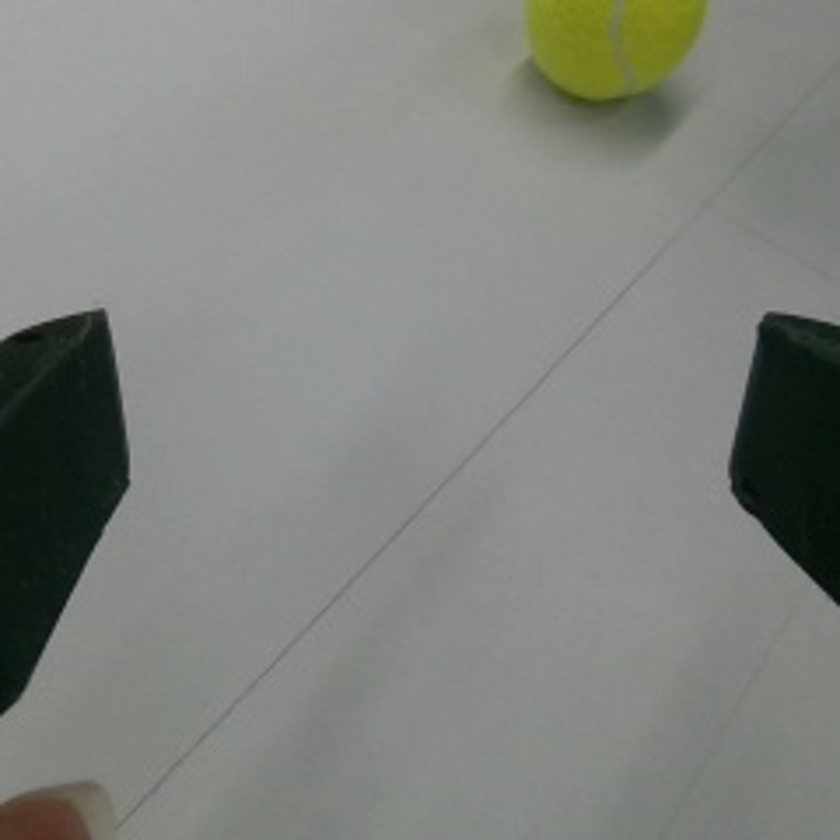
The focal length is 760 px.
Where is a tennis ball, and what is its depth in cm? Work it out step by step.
Pixel: (614, 40)
Edge pixels: (530, 50), (687, 50)
Size in the image = 687 - 530 = 157 px
Real size ~ 5.7 cm
Depth = focal length * real size / size in the image = 760 * 5.7 / 157 = 27.6 cm
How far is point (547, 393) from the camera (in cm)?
23.2
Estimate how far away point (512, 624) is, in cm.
19.3
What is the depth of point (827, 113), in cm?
31.7
